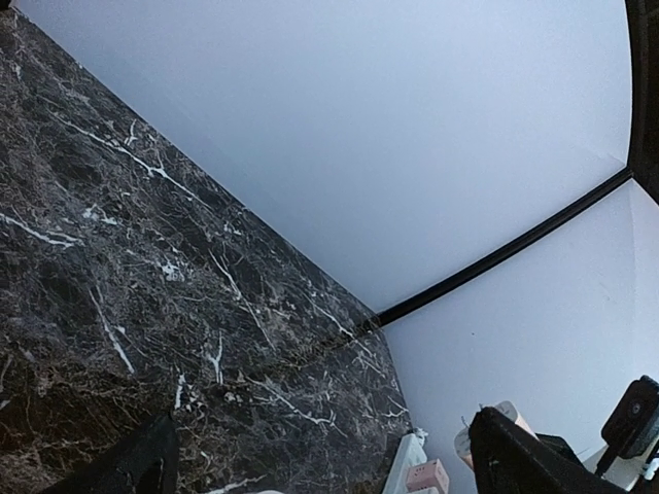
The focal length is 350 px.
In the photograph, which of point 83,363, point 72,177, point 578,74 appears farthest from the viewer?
point 578,74

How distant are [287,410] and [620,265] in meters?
0.928

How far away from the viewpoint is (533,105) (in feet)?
2.024

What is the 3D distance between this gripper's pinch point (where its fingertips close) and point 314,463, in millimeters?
398

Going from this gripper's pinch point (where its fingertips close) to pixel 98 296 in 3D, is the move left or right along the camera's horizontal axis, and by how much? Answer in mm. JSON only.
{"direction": "left", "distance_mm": 208}

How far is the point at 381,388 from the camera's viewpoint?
0.745 metres

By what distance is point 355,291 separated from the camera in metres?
0.961

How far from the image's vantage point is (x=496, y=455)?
0.076m

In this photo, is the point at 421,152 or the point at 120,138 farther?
the point at 421,152

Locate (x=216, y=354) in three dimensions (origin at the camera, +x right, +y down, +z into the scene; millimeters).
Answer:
(-120, 122, 383)

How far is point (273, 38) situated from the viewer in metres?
0.464

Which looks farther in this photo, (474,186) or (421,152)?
(474,186)

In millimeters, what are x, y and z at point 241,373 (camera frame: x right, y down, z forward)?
(-96, 150, 401)

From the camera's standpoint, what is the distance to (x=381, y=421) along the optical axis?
65.7 centimetres

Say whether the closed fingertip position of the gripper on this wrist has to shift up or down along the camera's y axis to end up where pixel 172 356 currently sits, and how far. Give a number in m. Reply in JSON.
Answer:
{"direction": "down", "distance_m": 0.055}

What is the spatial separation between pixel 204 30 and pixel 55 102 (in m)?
0.236

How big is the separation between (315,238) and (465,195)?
0.367m

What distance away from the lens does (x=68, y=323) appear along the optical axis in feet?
0.783

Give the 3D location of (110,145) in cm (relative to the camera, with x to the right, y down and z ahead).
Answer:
(-27.1, -13.2, 38.7)

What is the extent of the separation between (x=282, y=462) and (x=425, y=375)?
0.655 m

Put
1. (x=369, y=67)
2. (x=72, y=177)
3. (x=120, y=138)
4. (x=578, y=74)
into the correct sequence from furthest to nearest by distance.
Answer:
(x=578, y=74) → (x=369, y=67) → (x=120, y=138) → (x=72, y=177)

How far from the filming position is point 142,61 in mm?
439

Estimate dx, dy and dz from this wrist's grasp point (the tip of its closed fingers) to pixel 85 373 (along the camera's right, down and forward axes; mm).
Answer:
(-193, 47, 139)

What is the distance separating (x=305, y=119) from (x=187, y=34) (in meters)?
0.243

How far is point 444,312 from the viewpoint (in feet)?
3.242

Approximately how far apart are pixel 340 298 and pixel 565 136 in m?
0.688

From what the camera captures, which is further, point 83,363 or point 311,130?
point 311,130
